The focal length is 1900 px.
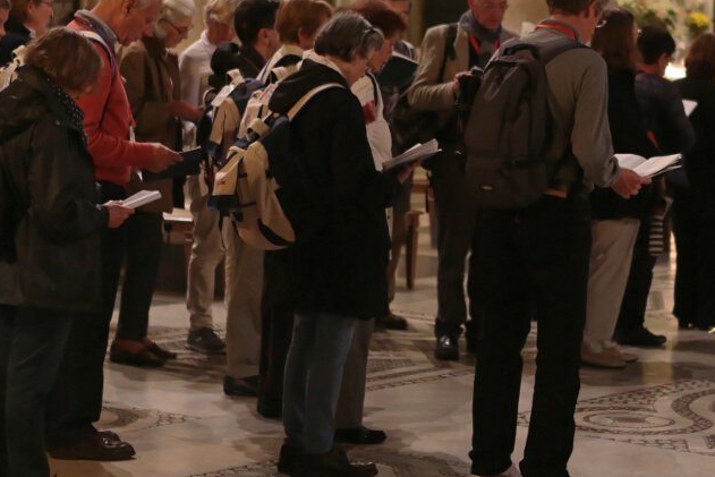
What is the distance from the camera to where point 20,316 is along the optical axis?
5642mm

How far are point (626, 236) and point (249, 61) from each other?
5.95ft

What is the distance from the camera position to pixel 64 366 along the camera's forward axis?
21.6 feet

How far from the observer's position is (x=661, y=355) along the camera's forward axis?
8910mm

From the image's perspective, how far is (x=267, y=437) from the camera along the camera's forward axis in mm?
6925

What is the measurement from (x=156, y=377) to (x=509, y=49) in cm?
284

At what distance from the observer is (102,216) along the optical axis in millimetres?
5620

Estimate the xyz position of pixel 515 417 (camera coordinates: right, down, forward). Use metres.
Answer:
(0.50, 0.57, 6.09)

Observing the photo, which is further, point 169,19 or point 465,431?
point 169,19

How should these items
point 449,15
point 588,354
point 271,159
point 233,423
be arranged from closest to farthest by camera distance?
point 271,159 → point 233,423 → point 588,354 → point 449,15

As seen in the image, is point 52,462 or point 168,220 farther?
point 168,220

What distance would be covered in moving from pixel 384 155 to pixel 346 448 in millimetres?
1107

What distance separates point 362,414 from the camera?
685cm

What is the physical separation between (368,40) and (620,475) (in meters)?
1.69

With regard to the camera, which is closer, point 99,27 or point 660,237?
point 99,27

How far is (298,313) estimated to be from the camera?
20.3ft

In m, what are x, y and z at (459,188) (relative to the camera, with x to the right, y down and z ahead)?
(0.46, -0.22, 8.56)

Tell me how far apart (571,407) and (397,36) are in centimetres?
277

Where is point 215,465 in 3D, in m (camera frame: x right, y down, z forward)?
(-0.48, 0.76, 6.48)

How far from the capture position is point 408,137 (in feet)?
27.8

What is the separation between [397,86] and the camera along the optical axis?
8.98 metres

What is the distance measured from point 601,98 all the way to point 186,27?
309 centimetres

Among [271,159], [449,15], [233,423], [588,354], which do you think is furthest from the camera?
[449,15]
